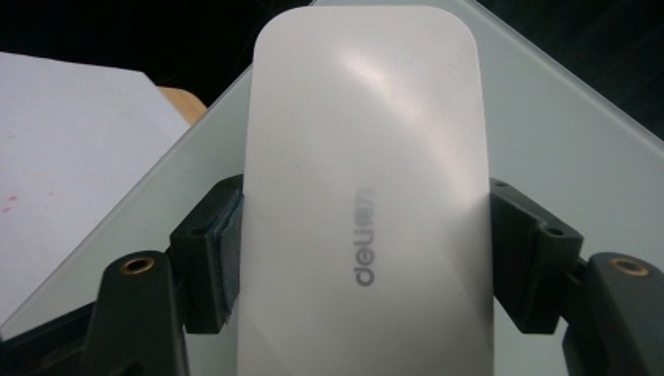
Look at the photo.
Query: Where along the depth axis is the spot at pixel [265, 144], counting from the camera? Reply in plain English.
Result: The scene depth at the spot at pixel [265, 144] is 8.9 cm.
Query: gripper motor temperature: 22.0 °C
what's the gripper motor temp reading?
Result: 22.0 °c
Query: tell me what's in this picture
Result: a white object with rounded corners and a deli logo sits between two dark gripper fingers, with a pale glassy surface and a white sheet behind it.
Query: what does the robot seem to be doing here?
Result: it looks like it's gripping or about to grip a white, rounded object.
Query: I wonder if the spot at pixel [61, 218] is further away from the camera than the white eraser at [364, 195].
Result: yes
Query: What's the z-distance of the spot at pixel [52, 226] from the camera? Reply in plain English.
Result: The estimated depth of the spot at pixel [52, 226] from the camera is 25.6 cm.
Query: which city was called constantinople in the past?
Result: istanbul used to be called constantinople.
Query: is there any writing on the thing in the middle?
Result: yes, there's grey lettering printed on it.
